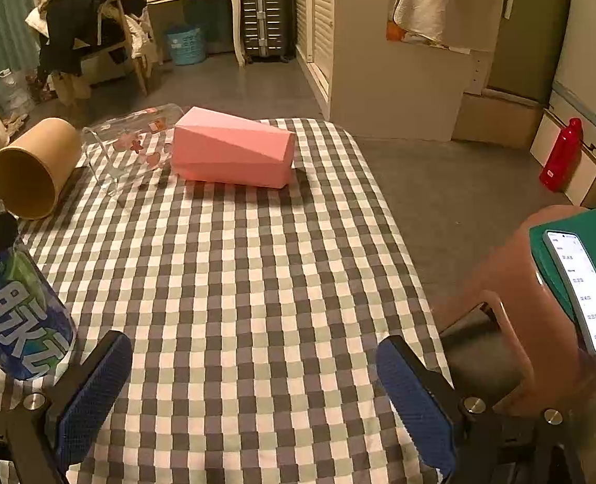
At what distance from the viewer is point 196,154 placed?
0.250 metres

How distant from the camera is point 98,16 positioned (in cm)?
101.5

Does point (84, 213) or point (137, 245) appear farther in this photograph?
point (84, 213)

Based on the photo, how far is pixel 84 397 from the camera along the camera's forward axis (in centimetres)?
6.3

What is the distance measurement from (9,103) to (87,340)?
9.330 ft

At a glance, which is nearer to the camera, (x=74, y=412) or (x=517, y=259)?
(x=74, y=412)

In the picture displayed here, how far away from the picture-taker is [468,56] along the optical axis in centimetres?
105.9

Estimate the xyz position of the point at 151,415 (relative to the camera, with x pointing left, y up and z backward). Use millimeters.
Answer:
(79, -98, -147)

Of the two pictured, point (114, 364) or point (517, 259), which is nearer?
point (114, 364)

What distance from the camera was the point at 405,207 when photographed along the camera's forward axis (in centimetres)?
107.4

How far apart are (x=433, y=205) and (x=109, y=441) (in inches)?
45.52

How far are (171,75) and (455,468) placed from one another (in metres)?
2.459

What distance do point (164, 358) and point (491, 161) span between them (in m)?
1.614

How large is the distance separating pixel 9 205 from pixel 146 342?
0.236 metres

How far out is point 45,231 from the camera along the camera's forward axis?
23.7cm

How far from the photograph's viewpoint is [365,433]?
0.149m

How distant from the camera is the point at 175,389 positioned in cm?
15.9

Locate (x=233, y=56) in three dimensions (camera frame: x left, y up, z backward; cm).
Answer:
(46.7, 146.9, -220.3)

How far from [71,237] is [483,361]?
89.1 cm

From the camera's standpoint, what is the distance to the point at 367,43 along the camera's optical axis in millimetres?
1019

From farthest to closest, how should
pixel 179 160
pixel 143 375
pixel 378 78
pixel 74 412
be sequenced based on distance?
pixel 378 78 > pixel 179 160 > pixel 143 375 > pixel 74 412

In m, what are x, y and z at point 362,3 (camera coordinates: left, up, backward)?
(-0.262, 0.843, -0.898)

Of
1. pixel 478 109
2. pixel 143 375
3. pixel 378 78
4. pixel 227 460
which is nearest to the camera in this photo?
pixel 227 460
